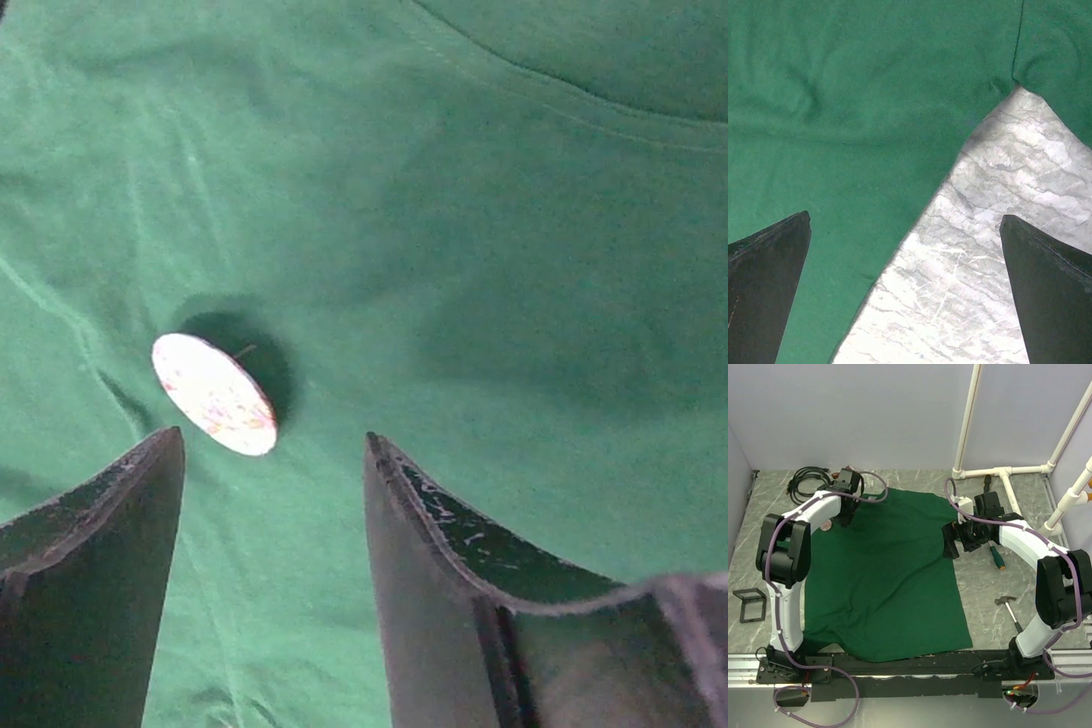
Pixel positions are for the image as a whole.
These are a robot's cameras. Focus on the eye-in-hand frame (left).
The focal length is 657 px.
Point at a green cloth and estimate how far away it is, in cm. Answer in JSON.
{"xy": [568, 303], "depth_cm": 14.1}
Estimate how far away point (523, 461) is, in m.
0.16
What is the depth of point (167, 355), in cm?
18.7
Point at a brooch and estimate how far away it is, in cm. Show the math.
Position in the image: (214, 395)
Opposite edges: (156, 342), (275, 443)
Size in pixels = √((275 − 156)² + (443 − 342)²) = 156 px
True size ≈ 4.4 cm
Distance = focal length × true size ÷ size in pixels = 657 × 4.4 ÷ 156 = 18.5 cm
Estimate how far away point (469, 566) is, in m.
0.07
